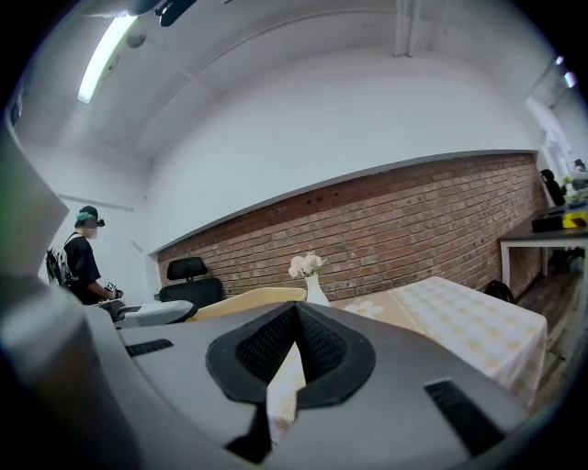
the spot at [381, 139] range from camera ... 683 millimetres
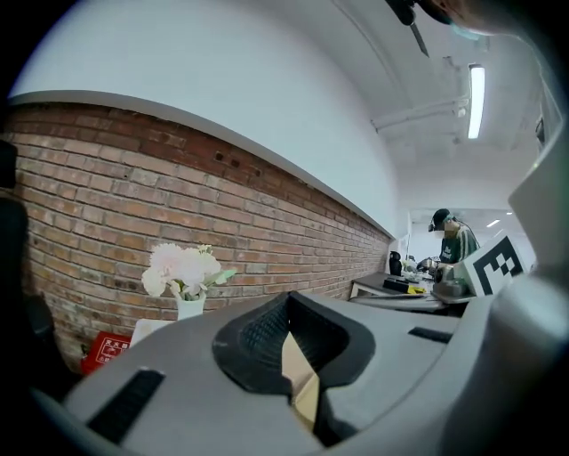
the spot at [307, 264] range from camera ... 873 millimetres
